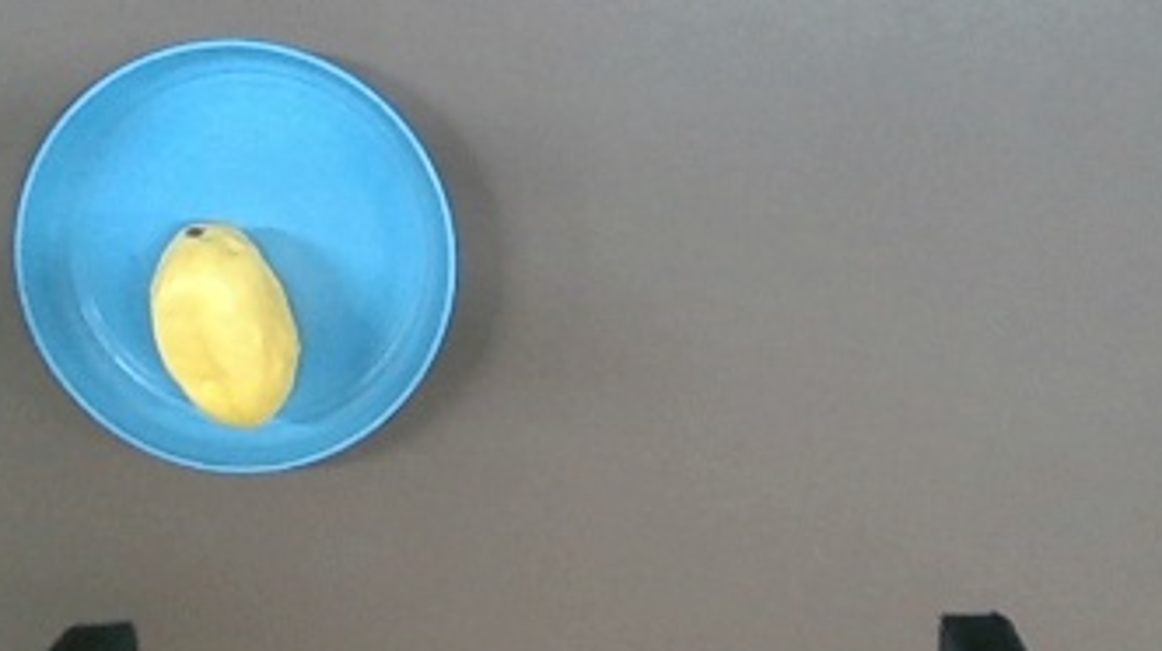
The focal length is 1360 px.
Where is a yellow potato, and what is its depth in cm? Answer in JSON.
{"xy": [222, 316], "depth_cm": 56.6}
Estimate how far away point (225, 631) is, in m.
0.649
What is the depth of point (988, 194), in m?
0.629
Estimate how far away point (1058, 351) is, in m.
0.638
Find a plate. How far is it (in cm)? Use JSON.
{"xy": [246, 134], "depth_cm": 61.6}
